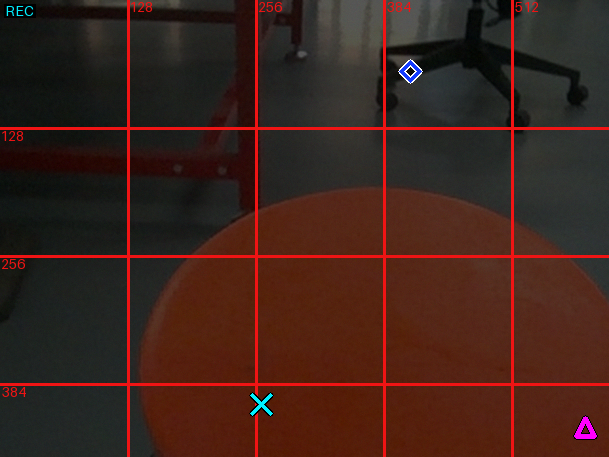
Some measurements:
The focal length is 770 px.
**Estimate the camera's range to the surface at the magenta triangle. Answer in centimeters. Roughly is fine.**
6 cm

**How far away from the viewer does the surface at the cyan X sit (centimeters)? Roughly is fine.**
6 cm

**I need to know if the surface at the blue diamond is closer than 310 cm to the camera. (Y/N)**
Y

